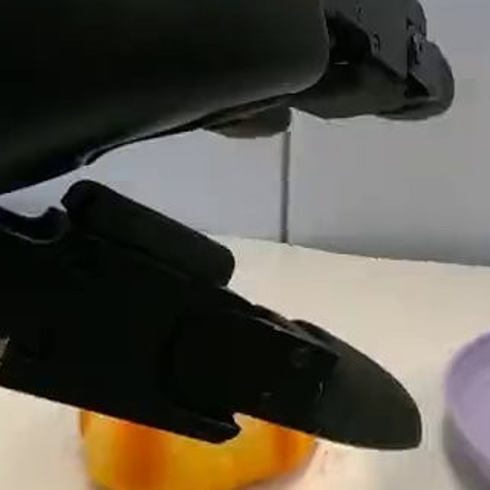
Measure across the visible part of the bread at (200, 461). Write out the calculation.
Actual size ≈ 9.3 cm
Endpoints: (84, 457), (305, 465)
Apparent size = √((305 - 84)² + (465 - 457)²) = 221 px
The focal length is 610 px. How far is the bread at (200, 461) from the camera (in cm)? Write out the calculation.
Distance from the camera = focal length · actual size / apparent size = 610 · 9.3 / 221 = 25.7 cm
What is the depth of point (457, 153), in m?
0.55
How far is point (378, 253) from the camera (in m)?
0.59
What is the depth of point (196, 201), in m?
0.59
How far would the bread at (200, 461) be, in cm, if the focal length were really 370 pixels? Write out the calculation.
Distance from the camera = focal length · actual size / apparent size = 370 · 9.3 / 221 = 15.6 cm
